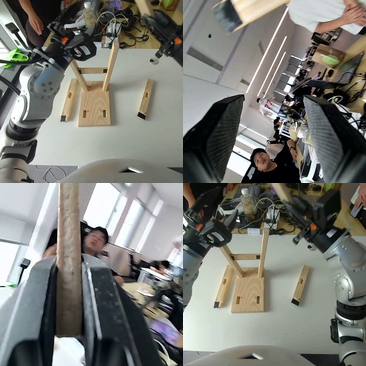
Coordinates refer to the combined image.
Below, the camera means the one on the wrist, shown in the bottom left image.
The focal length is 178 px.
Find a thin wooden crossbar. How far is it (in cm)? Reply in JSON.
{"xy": [70, 208], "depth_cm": 9.5}
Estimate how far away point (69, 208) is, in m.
0.095
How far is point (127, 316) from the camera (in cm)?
6.1
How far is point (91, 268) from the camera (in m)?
0.077
